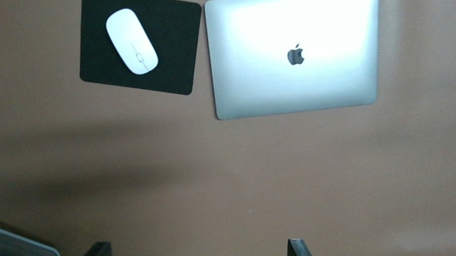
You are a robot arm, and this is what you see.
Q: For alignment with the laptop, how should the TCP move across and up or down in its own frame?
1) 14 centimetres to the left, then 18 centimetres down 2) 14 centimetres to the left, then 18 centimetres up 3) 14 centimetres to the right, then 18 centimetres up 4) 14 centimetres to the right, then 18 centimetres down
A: 3
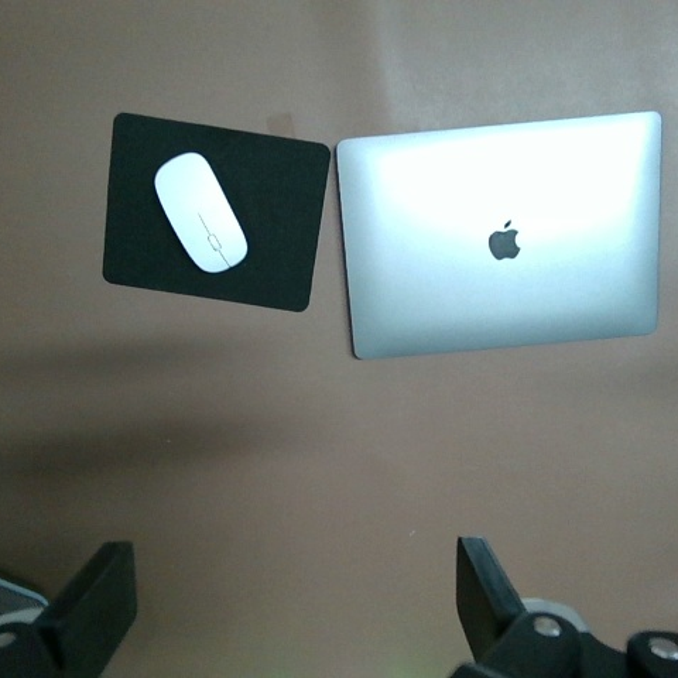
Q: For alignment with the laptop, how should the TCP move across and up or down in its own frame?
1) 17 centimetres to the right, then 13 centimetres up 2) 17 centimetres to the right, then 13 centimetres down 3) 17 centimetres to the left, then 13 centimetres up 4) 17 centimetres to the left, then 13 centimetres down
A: 1
